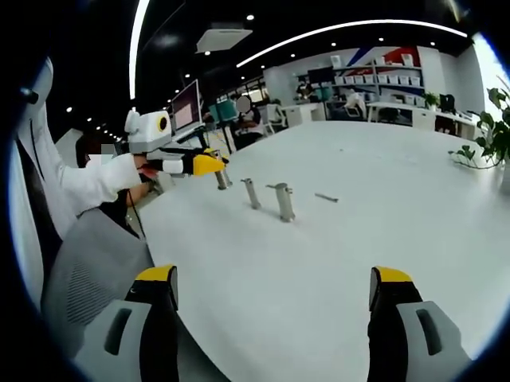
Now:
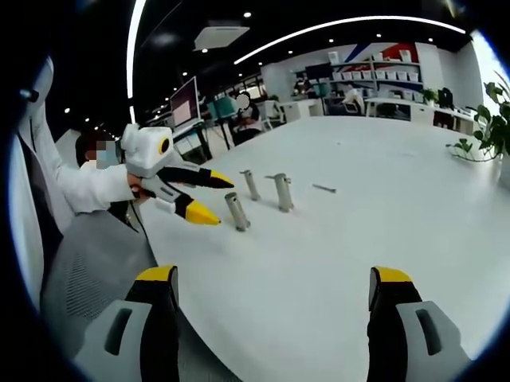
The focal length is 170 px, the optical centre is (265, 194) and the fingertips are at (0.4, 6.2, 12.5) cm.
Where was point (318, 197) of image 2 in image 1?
[320, 207]
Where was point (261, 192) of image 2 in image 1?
[262, 201]
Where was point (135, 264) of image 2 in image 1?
[135, 267]
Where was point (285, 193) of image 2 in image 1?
[286, 203]
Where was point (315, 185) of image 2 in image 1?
[317, 195]
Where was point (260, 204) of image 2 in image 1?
[260, 213]
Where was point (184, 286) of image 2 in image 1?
[183, 292]
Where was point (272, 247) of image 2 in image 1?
[273, 257]
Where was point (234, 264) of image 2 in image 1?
[234, 270]
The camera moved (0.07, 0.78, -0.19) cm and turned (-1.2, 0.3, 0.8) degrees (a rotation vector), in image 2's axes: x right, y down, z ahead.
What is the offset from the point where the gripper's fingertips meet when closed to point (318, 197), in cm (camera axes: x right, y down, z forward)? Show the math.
Same point in image 1: (320, 207)
Lens distortion: small
Without the rotation = (320, 207) rotated by (1.2, -0.3, -0.8) degrees = (319, 203)
Parallax in y = 203 - 197 = 6 px, too small to triangulate
Depth by eye ≈ 29.6 cm
Right of the camera ≈ 9.7 cm
Down from the camera ≈ 0.5 cm
From the fingertips = (right, down, depth) - fingertips = (9.7, 0.5, 29.6) - (0.4, 6.2, 12.5) = (9.3, -5.7, 17.1) cm
Between the fingers? no
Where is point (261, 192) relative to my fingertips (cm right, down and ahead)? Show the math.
Same point in image 1: (262, 201)
Lens distortion: small
Without the rotation = (262, 201) rotated by (1.2, -0.3, -0.8) degrees = (261, 197)
Parallax in y = 197 - 192 = 5 px, too small to triangulate
Depth by eye ≈ 36.1 cm
Right of the camera ≈ -0.7 cm
Down from the camera ≈ -0.3 cm
From the fingertips = (right, down, depth) - fingertips = (-0.7, -0.3, 36.1) - (0.4, 6.2, 12.5) = (-1.1, -6.5, 23.6) cm
Between the fingers? no
